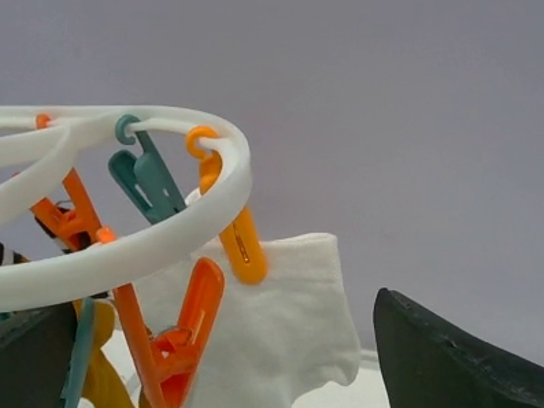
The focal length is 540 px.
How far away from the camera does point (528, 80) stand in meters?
0.369

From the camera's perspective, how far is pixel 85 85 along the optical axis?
48.3 cm

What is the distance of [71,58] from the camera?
0.468 metres

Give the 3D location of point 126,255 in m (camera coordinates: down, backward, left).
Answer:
(0.013, -0.139, 0.038)

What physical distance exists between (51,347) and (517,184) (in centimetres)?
38.0

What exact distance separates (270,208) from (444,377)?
420mm

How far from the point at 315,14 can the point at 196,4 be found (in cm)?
8.9

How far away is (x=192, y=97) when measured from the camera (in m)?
0.458

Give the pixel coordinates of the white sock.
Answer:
[274,358]

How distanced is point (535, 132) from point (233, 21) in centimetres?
22.8

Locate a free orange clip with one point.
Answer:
(178, 342)

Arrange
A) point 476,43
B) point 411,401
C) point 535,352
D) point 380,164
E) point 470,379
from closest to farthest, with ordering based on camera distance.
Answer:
point 470,379 < point 411,401 < point 476,43 < point 380,164 < point 535,352

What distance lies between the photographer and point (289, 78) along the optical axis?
1.383 ft

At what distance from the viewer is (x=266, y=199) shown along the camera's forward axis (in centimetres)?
51.1

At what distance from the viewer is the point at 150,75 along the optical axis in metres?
0.456

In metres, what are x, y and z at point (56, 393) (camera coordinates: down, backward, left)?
(0.047, -0.129, 0.054)

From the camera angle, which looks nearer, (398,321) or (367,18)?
(398,321)

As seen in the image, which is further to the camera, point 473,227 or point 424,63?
point 473,227

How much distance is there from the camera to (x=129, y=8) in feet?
1.385
